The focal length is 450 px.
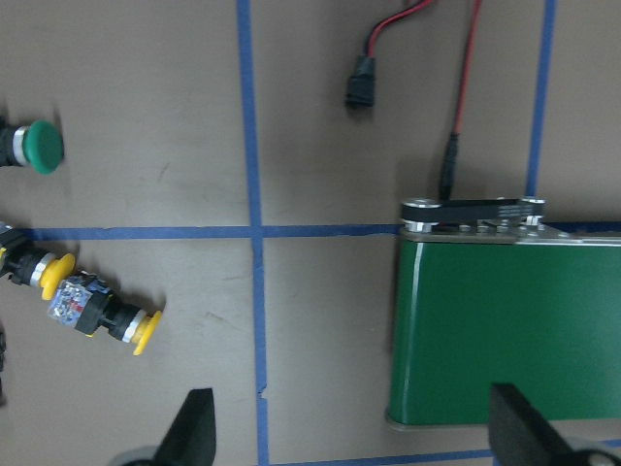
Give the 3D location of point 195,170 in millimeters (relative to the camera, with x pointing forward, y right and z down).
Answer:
(357, -93, -51)

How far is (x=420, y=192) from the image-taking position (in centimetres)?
38.1

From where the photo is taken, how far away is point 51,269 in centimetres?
33.2

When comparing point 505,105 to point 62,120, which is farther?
point 505,105

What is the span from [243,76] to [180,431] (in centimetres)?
28.3

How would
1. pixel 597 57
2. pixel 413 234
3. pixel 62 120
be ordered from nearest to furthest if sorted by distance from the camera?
pixel 413 234 → pixel 62 120 → pixel 597 57

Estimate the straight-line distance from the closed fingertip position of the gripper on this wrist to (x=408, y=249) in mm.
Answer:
176

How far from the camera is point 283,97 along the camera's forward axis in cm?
35.0

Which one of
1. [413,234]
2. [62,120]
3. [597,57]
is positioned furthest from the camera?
[597,57]

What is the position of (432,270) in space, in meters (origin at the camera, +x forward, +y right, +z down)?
(0.322, 0.085, 0.025)

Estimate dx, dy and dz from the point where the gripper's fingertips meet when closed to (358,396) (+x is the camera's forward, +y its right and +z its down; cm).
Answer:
(26.6, 3.1, 9.6)

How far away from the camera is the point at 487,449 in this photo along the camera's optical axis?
1.515ft

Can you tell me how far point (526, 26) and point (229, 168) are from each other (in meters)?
0.262

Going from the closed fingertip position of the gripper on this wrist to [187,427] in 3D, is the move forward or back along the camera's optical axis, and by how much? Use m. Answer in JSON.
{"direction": "back", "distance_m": 0.040}

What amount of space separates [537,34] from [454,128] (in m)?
0.097

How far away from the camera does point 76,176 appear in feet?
1.141

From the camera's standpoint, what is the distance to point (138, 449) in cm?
41.5

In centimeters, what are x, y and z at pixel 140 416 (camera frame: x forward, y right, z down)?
(40.7, -15.7, 16.4)

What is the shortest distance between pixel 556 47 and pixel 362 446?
1.303ft

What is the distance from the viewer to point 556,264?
0.332 metres

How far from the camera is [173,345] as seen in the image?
1.290ft

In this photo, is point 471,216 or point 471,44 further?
point 471,44

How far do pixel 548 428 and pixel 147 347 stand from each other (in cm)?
34.7

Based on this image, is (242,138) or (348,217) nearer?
(242,138)

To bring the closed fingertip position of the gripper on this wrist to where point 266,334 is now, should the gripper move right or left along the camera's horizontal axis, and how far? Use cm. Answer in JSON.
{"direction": "left", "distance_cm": 5.4}

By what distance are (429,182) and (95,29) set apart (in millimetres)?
281

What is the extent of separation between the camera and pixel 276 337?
402mm
